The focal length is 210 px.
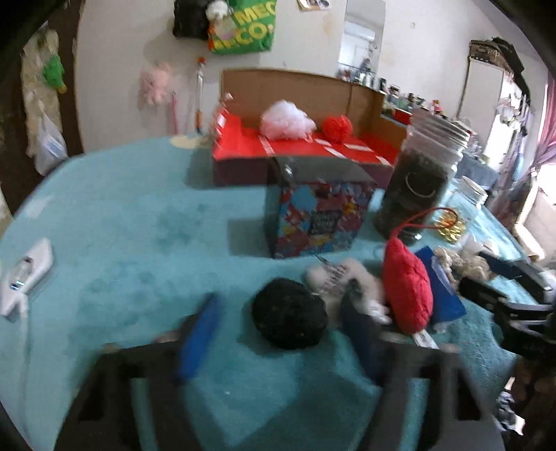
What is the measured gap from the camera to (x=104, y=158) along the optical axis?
0.303 metres

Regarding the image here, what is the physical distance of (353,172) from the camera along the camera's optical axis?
13.4 centimetres

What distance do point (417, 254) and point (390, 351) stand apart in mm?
132

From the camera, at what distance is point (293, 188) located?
116 millimetres

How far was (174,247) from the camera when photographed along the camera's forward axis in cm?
15.5

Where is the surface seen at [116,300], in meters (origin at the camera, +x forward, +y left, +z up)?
(0.113, 0.113, -0.042)

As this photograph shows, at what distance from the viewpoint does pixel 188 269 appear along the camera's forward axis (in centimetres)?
14.2

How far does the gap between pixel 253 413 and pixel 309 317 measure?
0.060m

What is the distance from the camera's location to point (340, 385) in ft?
0.309

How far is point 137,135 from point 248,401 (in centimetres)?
151.7

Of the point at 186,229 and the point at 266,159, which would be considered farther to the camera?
the point at 266,159

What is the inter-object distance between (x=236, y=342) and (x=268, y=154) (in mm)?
269

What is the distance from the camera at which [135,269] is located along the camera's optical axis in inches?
5.29

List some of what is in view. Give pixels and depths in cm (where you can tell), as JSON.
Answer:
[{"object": "black pompom", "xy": [290, 319], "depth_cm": 9.9}, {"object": "white plush", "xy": [344, 279], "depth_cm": 13.6}, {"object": "open red box", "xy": [295, 153]}]

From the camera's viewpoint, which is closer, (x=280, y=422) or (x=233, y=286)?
(x=280, y=422)

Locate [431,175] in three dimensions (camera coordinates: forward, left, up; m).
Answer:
(0.135, -0.124, 0.053)

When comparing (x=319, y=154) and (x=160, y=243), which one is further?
(x=319, y=154)

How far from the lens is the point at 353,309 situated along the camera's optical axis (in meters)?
0.096
